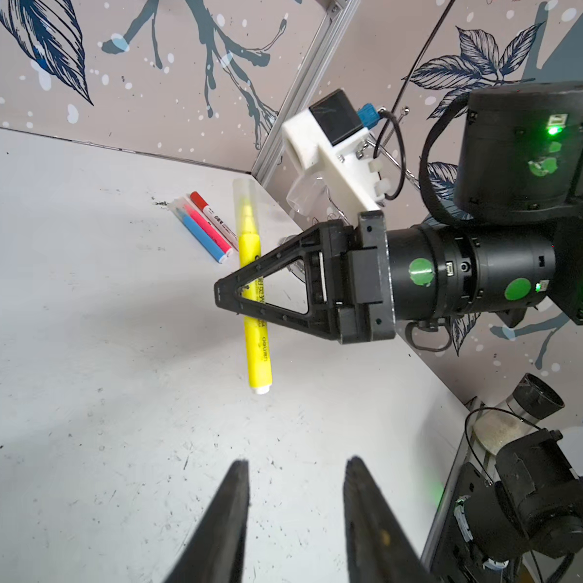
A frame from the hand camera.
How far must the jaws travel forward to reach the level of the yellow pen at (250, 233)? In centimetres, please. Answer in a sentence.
Measured along the approach axis, the fingertips are short of the yellow pen at (250, 233) by 15.3 centimetres.
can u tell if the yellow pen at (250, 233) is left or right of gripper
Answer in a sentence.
The side of the gripper that the yellow pen at (250, 233) is on is the left.
